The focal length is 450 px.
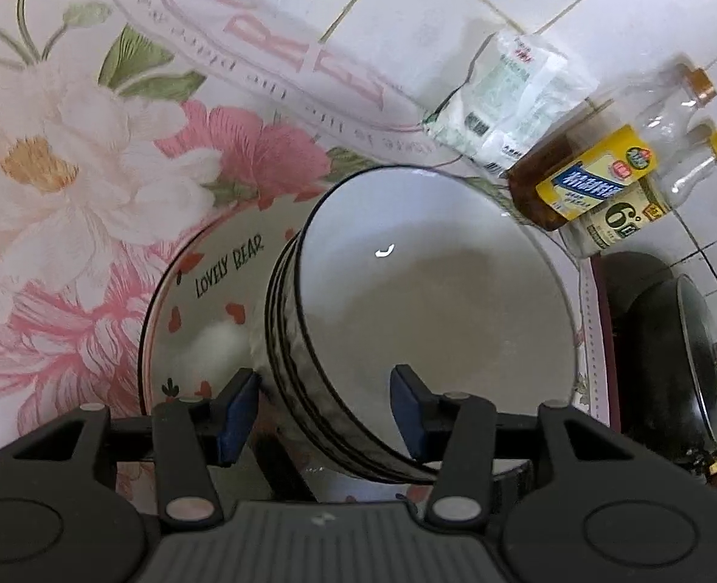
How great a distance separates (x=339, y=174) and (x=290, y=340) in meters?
0.21

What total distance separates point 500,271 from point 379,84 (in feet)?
0.94

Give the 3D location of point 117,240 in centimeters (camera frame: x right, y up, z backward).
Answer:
(-12.6, 2.6, -21.3)

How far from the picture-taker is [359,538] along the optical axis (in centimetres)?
5.6

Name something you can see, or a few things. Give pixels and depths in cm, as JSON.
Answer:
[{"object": "floral tablecloth", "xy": [30, 182], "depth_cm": 19.0}]

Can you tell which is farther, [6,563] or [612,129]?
[612,129]

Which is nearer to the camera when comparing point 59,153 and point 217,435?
point 217,435

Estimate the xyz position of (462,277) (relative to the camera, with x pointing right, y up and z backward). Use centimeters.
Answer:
(4.8, 0.6, -20.7)

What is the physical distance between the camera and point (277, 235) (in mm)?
230

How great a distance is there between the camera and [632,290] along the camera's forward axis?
24.70 inches

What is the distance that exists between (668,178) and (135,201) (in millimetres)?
515

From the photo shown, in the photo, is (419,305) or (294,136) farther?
(294,136)

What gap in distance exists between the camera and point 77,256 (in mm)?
197

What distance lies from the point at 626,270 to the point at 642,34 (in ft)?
1.29

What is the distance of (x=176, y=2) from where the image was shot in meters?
0.29

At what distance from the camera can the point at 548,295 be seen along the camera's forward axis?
195mm

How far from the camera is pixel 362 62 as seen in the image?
15.97 inches

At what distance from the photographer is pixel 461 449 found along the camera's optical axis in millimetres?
80
